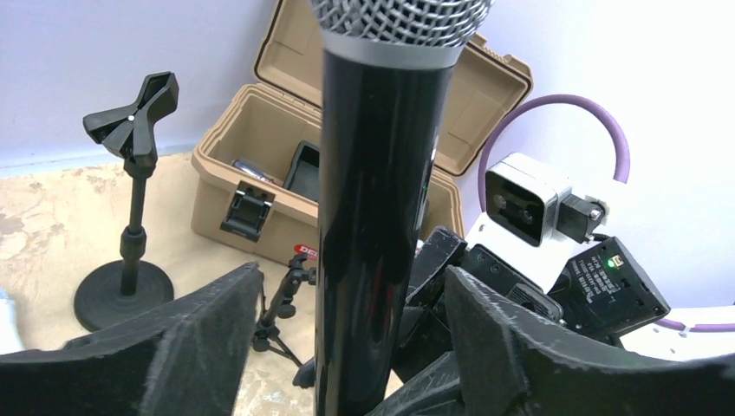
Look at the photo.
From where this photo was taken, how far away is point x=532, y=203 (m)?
0.20 m

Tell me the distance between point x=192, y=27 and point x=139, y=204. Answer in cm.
33 cm

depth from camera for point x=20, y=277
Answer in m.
0.45 m

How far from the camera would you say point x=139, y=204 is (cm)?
37 cm

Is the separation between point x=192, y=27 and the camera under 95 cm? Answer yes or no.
yes

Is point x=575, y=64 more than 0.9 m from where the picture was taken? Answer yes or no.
no

